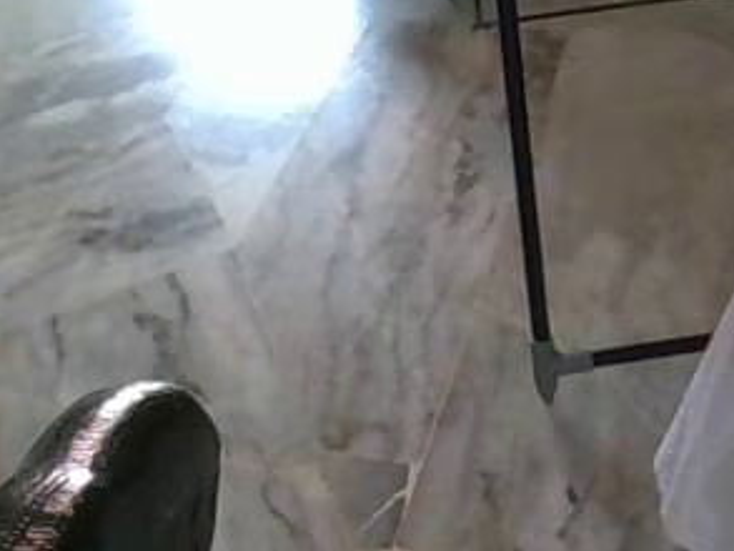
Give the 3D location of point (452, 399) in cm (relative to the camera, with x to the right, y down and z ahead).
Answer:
(8.9, 12.9, 105.4)

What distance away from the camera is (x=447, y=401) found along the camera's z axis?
1052mm

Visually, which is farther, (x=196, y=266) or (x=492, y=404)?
(x=196, y=266)

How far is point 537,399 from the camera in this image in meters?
1.04

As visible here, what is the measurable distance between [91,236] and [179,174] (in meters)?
0.15

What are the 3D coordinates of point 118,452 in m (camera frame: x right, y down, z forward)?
(-0.020, 0.014, 0.083)

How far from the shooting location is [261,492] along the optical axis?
1003 millimetres

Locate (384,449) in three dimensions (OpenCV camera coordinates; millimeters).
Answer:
(18, 175, 1020)

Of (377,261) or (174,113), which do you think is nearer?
(377,261)

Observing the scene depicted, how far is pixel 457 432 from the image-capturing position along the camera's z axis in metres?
1.02

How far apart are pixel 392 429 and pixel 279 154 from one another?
500mm

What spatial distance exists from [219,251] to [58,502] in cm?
120.9

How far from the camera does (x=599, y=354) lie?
1.02 metres

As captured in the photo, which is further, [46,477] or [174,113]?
[174,113]

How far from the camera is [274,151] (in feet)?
4.61

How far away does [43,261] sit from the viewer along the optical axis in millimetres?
1303

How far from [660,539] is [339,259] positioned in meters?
0.52

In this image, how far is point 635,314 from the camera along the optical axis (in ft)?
3.60

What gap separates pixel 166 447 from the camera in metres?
0.09

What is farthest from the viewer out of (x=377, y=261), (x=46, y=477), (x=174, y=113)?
(x=174, y=113)

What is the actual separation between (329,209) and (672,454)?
669 mm

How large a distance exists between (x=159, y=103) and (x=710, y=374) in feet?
3.42

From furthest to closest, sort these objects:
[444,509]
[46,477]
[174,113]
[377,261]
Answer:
1. [174,113]
2. [377,261]
3. [444,509]
4. [46,477]
